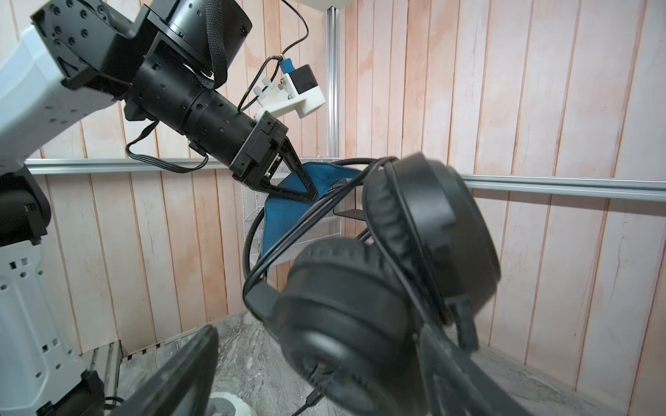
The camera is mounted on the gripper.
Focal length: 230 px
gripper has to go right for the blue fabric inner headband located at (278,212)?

No.

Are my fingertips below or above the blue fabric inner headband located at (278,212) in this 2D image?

In the 2D image, the fingertips are below the blue fabric inner headband located at (278,212).

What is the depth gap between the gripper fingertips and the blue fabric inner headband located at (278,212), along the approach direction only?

The blue fabric inner headband located at (278,212): 15.9 centimeters.

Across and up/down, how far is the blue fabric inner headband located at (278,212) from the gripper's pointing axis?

Aligning the claw with the blue fabric inner headband located at (278,212) in the gripper frame takes 3.9 centimeters to the left and 3.4 centimeters down.

